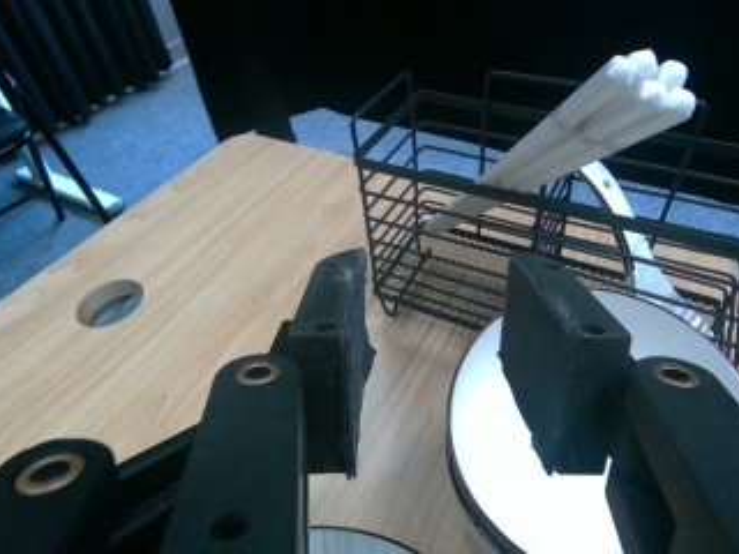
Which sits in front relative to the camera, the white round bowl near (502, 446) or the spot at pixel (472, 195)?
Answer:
white round bowl near (502, 446)
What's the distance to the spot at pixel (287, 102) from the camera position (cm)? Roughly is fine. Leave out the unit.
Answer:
146
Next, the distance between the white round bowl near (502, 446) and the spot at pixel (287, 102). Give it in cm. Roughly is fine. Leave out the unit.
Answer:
142
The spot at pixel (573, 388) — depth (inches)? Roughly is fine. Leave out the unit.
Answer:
3
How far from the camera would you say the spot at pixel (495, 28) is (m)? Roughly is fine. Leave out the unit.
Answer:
1.11
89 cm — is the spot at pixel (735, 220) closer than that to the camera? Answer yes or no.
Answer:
no
